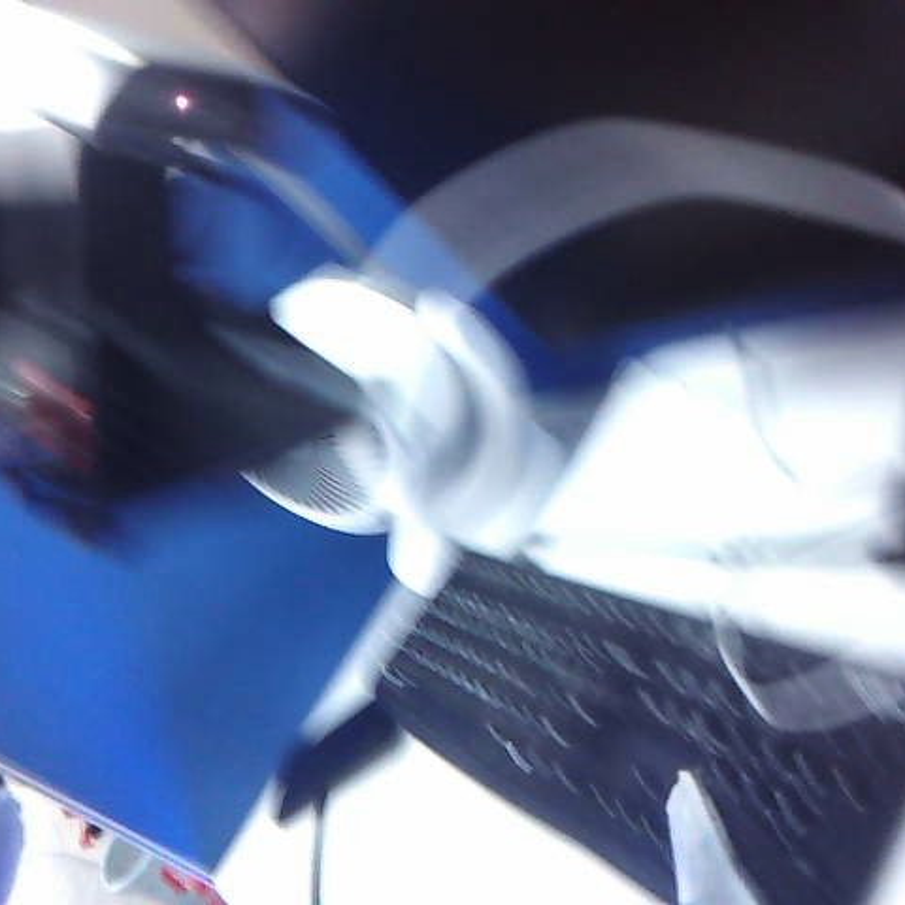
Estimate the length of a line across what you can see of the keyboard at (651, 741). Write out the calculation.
True span ≈ 13.7 cm
Opposite edges: (614, 867), (689, 617)
Span in pixels = √((689 - 614)² + (867 - 617)²) = 261 px
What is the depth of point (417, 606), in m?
0.71
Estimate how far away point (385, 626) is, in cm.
84.6
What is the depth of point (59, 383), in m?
0.22
